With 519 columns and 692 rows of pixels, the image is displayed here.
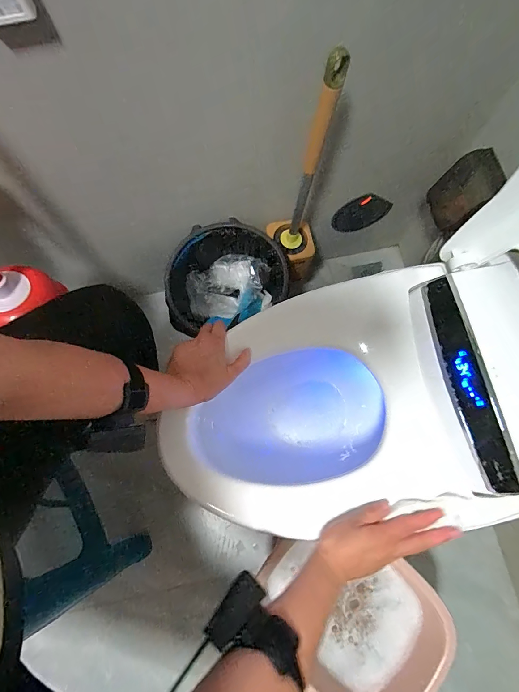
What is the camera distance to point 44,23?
0.336 m

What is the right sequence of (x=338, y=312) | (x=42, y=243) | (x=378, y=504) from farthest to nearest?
(x=42, y=243) > (x=338, y=312) > (x=378, y=504)

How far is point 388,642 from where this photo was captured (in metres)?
0.658

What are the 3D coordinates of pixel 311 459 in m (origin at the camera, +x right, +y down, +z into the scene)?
(0.105, 0.228, 0.679)

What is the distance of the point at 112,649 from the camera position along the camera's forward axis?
78.5cm

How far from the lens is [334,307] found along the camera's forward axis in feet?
1.765

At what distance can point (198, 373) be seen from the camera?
485mm

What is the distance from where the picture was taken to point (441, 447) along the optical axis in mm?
486

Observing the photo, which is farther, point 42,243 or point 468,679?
point 468,679

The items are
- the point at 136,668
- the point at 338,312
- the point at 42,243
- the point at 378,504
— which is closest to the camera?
the point at 378,504

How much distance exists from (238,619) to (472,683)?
836 millimetres

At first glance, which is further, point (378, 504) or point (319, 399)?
point (319, 399)

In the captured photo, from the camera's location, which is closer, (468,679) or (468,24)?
(468,24)

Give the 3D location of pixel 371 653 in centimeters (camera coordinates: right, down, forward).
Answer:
(21.7, 59.6, 65.5)

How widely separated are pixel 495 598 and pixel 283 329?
88.6cm

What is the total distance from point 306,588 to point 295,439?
12.70 inches

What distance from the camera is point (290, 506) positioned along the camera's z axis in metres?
0.488

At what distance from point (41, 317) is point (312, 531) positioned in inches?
18.59

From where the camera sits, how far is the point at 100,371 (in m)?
0.344

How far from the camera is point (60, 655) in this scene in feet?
2.555

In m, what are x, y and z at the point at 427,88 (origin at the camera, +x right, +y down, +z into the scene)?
(0.278, -0.427, 0.561)

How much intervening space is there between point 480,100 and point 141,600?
4.140ft

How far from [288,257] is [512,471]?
537 mm
